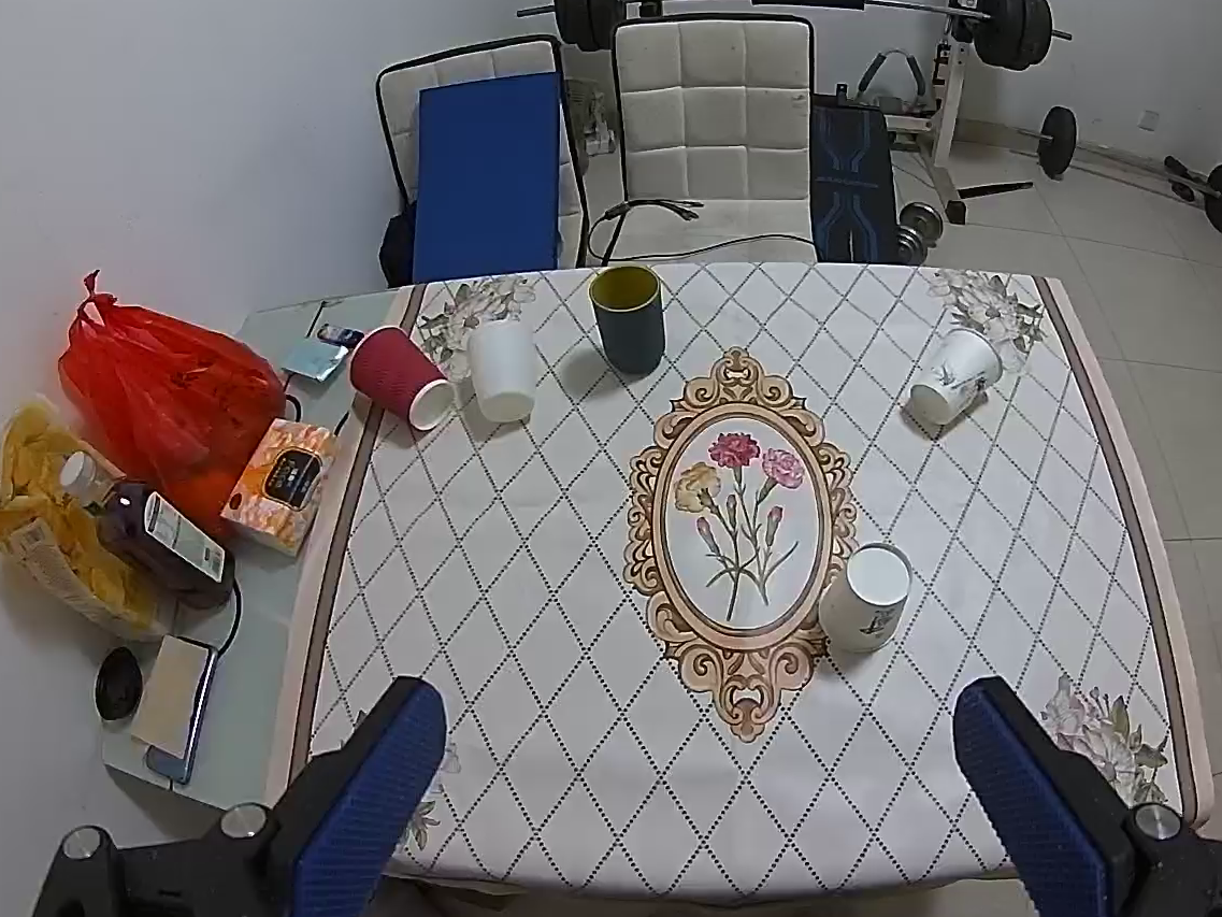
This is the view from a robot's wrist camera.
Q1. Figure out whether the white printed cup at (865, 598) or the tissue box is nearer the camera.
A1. white printed cup

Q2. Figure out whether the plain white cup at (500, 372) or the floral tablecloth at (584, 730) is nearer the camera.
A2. floral tablecloth

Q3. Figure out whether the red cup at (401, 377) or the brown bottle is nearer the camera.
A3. brown bottle

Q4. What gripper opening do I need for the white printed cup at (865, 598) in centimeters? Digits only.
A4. 6

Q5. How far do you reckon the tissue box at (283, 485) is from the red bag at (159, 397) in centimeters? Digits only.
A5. 20

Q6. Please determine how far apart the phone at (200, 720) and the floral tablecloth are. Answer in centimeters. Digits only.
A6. 45

